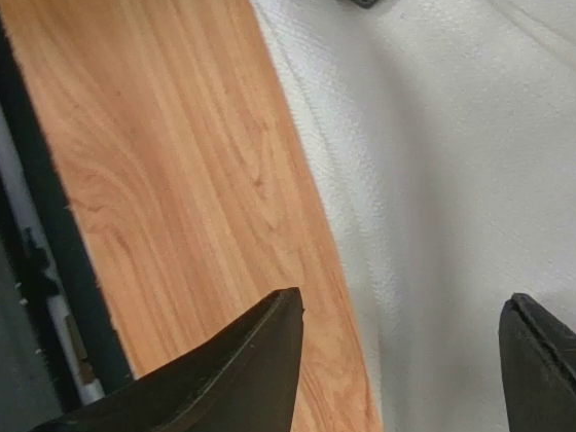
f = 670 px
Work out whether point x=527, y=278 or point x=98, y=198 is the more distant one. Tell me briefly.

Given point x=527, y=278 and point x=98, y=198, the farther one from the lens is point x=98, y=198.

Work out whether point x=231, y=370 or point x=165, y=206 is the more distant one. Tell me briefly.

Given point x=231, y=370 and point x=165, y=206, the farther one from the lens is point x=165, y=206.

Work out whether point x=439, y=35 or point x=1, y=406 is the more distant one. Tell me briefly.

Given point x=439, y=35 and point x=1, y=406, the farther one from the lens is point x=1, y=406.

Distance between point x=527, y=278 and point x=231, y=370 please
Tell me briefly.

Point x=527, y=278 and point x=231, y=370 are 105 mm apart.

